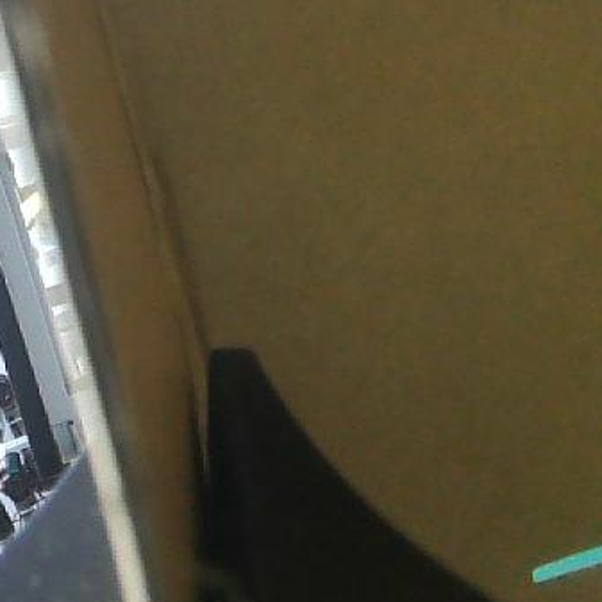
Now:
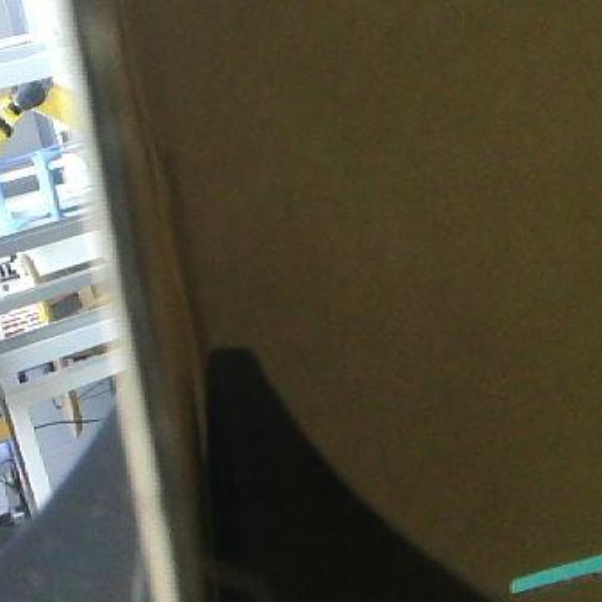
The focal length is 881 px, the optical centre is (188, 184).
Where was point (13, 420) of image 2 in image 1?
hidden
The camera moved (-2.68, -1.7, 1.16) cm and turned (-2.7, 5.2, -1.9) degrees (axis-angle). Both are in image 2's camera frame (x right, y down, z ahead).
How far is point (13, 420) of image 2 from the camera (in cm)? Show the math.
Same point in image 1: hidden, so can't triangulate
Depth by eye ≈ 333.8 cm
